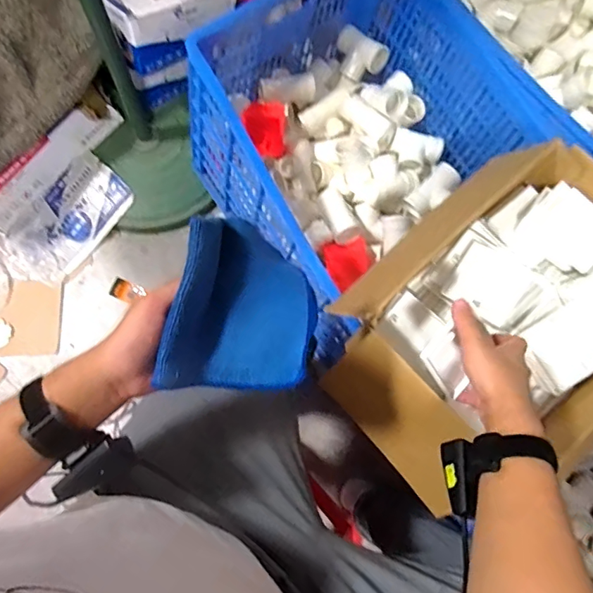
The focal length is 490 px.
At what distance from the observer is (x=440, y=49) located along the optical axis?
1.00 metres

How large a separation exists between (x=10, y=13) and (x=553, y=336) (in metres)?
1.03

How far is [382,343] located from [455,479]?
17.0cm

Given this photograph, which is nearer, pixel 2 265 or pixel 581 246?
pixel 581 246

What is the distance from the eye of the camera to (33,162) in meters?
1.10

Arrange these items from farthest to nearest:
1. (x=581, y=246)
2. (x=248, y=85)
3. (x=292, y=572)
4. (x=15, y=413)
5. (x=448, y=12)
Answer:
(x=248, y=85) → (x=448, y=12) → (x=581, y=246) → (x=292, y=572) → (x=15, y=413)

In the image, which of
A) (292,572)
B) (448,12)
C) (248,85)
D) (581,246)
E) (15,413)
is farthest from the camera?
(248,85)

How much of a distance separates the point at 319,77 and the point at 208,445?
91.6cm

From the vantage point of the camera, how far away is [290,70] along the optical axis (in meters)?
1.09

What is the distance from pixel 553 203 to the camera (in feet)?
2.28

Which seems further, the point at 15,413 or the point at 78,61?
the point at 78,61

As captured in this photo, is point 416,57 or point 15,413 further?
point 416,57

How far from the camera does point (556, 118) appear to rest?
0.94 meters

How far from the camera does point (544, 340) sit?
0.67 metres

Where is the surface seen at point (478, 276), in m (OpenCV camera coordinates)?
(0.237, -0.023, 0.682)

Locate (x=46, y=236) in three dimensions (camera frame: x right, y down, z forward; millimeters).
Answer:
(-623, -146, 1161)

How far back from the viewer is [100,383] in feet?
1.26

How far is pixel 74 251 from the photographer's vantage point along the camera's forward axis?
1.17 metres

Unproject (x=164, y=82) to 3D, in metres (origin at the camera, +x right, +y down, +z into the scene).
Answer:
(-0.330, -0.521, 1.200)

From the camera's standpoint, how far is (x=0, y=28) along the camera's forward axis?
85.5cm

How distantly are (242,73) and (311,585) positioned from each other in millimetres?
910

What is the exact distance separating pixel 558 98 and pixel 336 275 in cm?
50.2

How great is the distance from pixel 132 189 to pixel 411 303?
80.6 cm
